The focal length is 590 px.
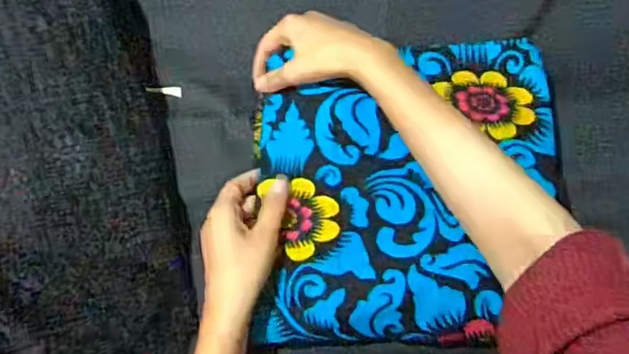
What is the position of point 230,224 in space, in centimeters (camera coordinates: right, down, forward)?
(-6.6, 3.7, 46.2)

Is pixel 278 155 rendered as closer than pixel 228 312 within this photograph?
No

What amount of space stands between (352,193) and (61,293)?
24.4 cm

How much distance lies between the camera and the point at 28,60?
47.7 cm

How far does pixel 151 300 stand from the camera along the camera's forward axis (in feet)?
1.623

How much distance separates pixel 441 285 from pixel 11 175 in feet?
1.142

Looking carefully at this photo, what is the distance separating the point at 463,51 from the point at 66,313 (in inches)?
15.90

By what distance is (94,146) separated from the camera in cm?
49.1

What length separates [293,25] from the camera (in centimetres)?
52.0

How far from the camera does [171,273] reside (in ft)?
1.652

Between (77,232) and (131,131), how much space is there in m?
0.094

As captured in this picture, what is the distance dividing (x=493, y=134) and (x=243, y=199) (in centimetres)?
22.0

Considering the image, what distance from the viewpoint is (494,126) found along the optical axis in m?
0.500

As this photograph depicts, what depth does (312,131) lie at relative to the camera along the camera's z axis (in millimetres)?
511

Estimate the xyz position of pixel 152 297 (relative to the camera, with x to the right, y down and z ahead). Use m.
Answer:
(-0.135, 0.100, 0.495)

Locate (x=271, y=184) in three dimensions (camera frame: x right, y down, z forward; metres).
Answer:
(-0.035, 0.006, 0.489)

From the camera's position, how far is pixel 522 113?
0.508 metres

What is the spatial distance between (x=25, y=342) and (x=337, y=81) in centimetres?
32.3

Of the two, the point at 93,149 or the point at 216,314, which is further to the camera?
the point at 93,149

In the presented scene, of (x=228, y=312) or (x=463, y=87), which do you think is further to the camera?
(x=463, y=87)

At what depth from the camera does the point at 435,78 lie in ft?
1.771
